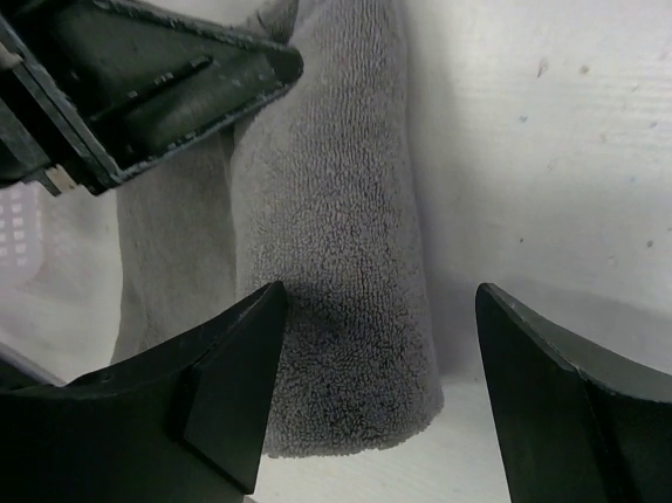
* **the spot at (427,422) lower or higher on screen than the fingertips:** lower
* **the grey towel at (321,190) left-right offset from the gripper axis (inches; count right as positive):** -0.8
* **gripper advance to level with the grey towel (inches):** 1.4
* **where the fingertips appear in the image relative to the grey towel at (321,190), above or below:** below
